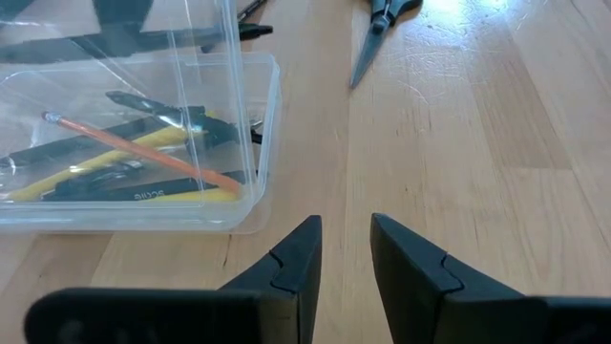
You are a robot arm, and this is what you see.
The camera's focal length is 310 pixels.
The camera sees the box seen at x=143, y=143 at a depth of 22 cm.
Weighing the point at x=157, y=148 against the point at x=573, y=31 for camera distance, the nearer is the point at x=157, y=148.
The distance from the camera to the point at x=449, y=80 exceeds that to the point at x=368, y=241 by 7 cm.
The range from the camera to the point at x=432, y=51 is 27 cm.
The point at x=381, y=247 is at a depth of 9 cm.
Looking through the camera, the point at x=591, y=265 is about 16 cm away.
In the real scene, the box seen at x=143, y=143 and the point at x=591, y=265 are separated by 28 cm, point to point.
